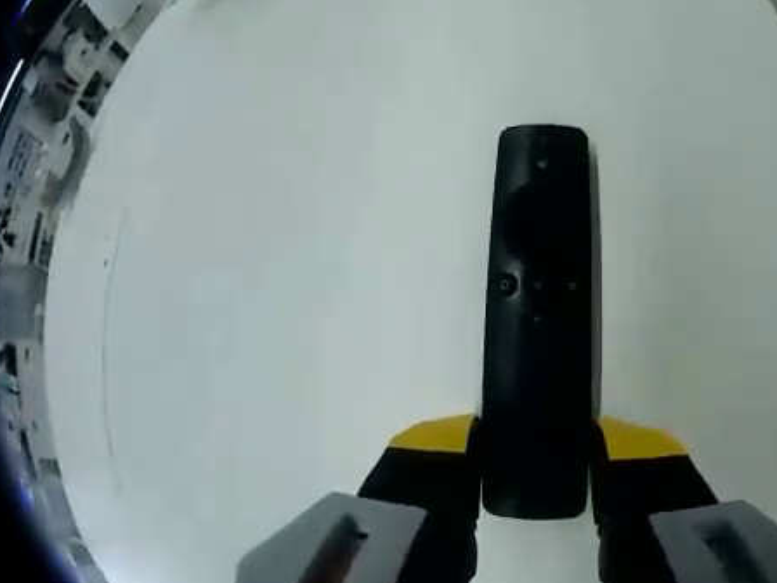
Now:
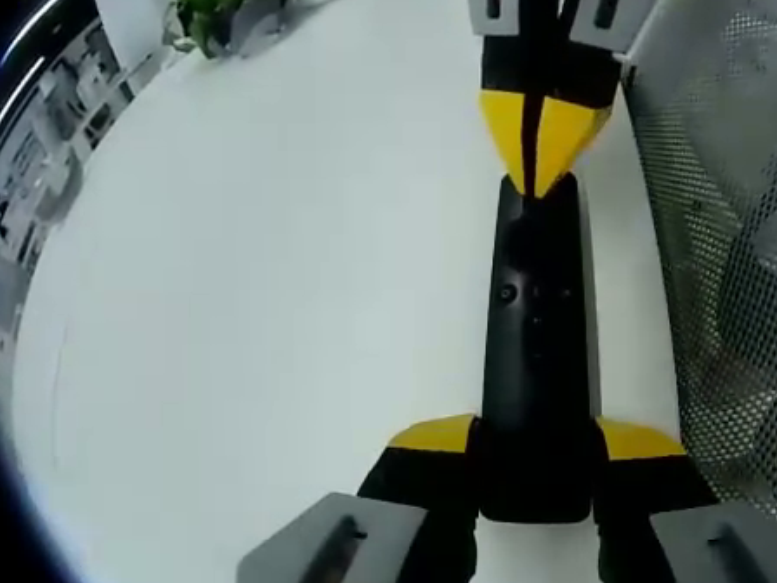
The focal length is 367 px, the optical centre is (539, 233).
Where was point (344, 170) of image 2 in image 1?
[527, 72]
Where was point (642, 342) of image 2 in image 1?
out of view
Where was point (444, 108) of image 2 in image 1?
[621, 11]
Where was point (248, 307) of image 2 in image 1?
[440, 250]
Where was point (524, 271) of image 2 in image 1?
moved
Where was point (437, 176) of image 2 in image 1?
[652, 85]
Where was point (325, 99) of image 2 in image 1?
out of view
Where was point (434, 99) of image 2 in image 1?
out of view
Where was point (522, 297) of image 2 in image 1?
moved
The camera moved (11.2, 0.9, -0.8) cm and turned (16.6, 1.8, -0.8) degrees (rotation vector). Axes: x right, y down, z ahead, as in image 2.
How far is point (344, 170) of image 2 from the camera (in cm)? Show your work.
In image 1: (527, 72)
Lens distortion: too large to triangulate
Depth ≈ 20.8 cm
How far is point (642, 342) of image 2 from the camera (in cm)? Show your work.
In image 1: out of view, so can't triangulate
Depth ≈ 14.2 cm
